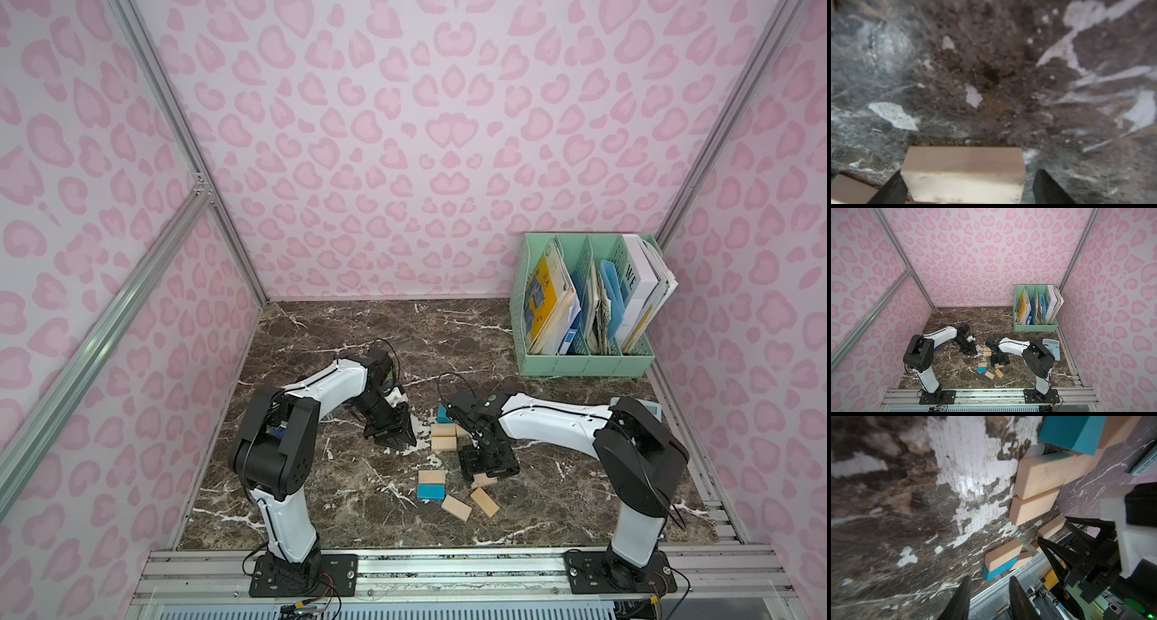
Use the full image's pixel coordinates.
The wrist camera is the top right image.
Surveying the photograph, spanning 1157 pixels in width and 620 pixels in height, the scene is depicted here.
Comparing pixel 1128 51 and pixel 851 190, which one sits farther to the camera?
pixel 851 190

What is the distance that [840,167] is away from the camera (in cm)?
10.2

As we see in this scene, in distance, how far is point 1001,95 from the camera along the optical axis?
2.90 inches

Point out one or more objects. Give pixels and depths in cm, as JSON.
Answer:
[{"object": "tan block", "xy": [962, 175], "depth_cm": 8.3}]

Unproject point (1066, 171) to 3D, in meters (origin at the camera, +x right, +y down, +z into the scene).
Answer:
(0.041, 0.037, 0.112)

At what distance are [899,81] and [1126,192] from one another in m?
0.151

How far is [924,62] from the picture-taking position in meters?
0.061

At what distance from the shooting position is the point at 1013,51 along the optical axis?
0.062 metres

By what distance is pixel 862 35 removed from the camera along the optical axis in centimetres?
5.2

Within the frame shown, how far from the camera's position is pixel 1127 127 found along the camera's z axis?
3.57 inches

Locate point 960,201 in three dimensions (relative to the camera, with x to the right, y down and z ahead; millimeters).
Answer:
(-19, 50, 97)

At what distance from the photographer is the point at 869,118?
0.076 m

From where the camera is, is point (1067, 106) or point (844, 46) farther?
point (1067, 106)

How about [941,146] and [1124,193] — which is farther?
[1124,193]

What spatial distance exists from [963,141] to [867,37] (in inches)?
2.41

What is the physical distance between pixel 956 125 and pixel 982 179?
0.027m

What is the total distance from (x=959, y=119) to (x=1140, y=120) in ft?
0.264

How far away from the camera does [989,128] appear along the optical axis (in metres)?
0.085
